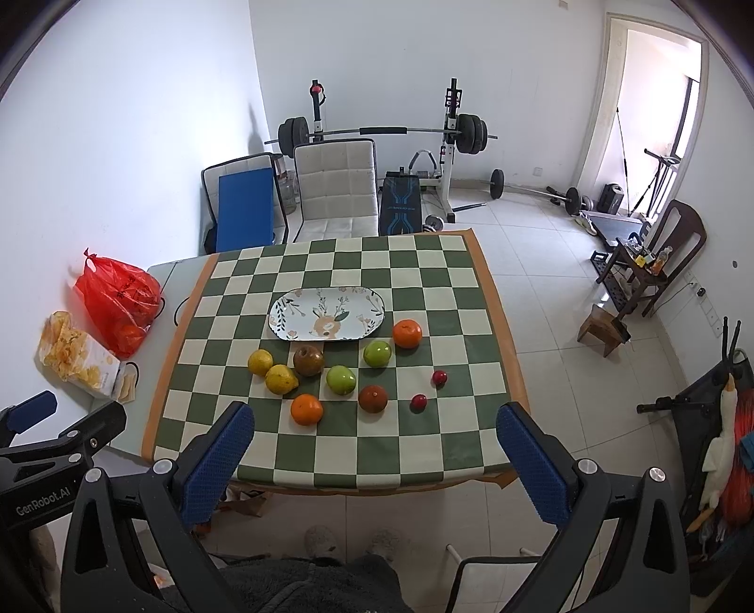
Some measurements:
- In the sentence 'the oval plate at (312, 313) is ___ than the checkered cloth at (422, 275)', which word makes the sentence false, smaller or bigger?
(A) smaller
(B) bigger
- (B)
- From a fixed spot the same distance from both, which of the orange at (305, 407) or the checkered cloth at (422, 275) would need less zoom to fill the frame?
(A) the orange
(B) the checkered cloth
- (B)
